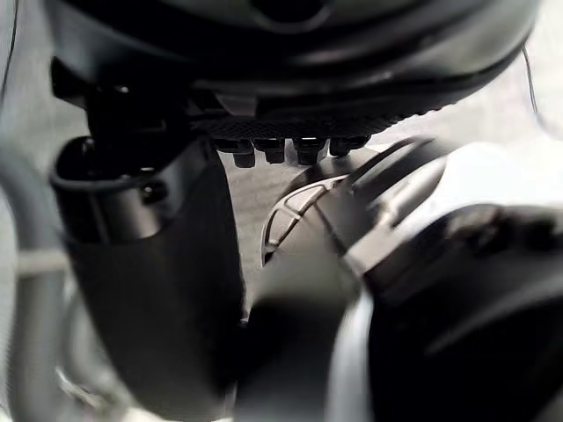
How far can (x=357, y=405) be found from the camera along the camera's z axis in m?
0.059

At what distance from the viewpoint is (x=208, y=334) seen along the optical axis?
6.4cm

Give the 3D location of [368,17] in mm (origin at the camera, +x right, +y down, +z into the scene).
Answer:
(13, -31, 41)

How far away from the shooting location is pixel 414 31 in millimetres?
41

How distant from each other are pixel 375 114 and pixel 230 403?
0.269 ft

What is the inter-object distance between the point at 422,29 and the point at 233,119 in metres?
0.039

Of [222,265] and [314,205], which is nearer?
[222,265]

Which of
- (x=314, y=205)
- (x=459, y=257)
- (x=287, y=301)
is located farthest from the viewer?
(x=314, y=205)

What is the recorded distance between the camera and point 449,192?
0.474 feet

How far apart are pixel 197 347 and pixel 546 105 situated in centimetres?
75.2

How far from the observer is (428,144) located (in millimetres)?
203

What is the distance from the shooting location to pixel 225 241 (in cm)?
6.3

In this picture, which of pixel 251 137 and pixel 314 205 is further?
pixel 314 205

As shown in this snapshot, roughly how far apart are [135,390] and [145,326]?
19 mm

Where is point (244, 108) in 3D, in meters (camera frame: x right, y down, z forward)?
(-0.008, -0.022, 0.055)

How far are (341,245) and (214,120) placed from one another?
0.051 meters

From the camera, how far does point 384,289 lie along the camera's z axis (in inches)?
2.37

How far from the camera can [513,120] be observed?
0.532 m

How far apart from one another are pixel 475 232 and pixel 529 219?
0.011m

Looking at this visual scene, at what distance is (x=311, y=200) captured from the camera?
0.571 feet

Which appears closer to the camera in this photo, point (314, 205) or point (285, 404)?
point (285, 404)

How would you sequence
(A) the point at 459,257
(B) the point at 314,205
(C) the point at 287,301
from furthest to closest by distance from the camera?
(B) the point at 314,205
(C) the point at 287,301
(A) the point at 459,257

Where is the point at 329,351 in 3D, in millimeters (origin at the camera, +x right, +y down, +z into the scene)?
(11, 34, 67)
